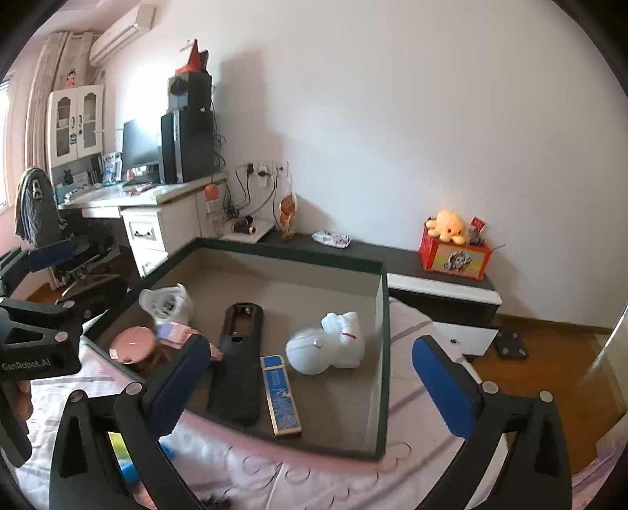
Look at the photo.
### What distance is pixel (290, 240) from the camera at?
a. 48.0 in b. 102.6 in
a. 48.0 in

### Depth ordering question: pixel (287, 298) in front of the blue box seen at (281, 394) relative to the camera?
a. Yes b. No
b. No

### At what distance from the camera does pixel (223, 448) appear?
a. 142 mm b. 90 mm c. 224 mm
a. 142 mm

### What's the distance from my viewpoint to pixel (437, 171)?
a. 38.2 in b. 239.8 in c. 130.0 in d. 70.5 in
a. 38.2 in

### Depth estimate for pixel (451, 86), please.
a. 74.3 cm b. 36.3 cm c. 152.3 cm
a. 74.3 cm

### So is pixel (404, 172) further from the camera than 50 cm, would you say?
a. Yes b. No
a. Yes

